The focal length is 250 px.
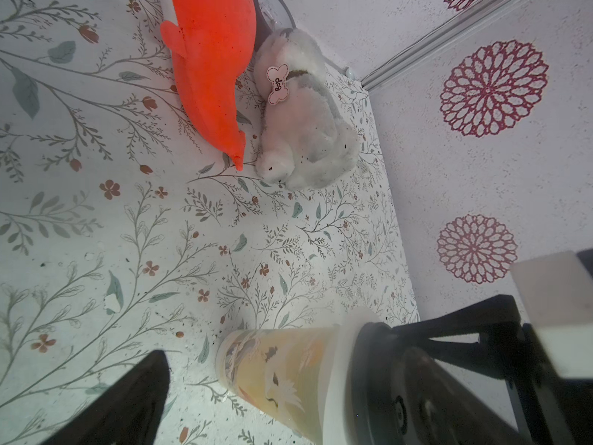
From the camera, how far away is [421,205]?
0.750m

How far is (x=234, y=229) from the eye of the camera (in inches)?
12.90

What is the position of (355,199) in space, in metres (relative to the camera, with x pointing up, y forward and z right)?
(0.051, 0.595, 0.140)

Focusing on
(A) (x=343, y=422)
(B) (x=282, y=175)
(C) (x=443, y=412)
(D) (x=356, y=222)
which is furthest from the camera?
(D) (x=356, y=222)

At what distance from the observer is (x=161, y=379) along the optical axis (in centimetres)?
8.7

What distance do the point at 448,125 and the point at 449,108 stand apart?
0.042 meters

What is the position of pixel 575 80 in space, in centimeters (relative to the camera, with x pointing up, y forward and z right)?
(27.8, 52.8, 58.5)

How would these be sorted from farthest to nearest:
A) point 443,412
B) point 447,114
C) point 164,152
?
point 447,114 > point 164,152 > point 443,412

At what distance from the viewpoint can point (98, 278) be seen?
21.7 centimetres

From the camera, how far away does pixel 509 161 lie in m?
0.609

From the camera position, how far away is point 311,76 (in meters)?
0.351

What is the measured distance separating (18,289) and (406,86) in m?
0.896

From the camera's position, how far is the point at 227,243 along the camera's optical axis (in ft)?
1.032

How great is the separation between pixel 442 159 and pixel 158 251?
738 millimetres

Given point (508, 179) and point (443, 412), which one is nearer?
point (443, 412)

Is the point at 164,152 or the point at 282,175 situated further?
the point at 282,175

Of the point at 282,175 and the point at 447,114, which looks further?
the point at 447,114

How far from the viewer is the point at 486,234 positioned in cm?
64.9

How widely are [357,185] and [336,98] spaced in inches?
8.40

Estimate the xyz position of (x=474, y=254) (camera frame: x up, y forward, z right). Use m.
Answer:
(-0.080, 0.670, 0.473)

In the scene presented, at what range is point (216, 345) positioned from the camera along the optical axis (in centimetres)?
27.9

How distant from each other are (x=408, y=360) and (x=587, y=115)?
2.467ft

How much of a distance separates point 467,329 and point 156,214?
11.25 inches
